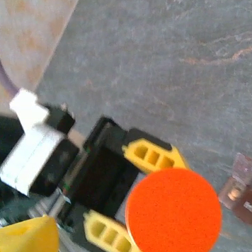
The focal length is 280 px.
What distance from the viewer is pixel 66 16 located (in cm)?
77.6

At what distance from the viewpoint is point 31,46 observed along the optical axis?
75.4 centimetres

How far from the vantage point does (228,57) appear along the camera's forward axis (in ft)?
1.33

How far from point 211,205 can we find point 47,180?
0.346ft

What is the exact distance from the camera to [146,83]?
0.50 m

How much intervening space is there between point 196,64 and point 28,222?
0.40 meters

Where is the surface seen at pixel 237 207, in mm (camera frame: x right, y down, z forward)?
(141, 103, 337)

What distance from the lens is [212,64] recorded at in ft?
1.39

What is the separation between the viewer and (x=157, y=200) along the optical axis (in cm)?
14.3

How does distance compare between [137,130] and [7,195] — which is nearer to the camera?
[137,130]

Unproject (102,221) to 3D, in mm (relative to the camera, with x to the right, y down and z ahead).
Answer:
(-17, 71, 208)

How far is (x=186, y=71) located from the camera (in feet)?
1.48

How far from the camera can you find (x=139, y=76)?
51.5 cm

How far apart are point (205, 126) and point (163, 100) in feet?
0.31

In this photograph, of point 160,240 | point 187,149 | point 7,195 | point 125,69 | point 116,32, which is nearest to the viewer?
point 160,240

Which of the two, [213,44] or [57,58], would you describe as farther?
[57,58]

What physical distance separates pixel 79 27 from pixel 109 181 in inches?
19.95
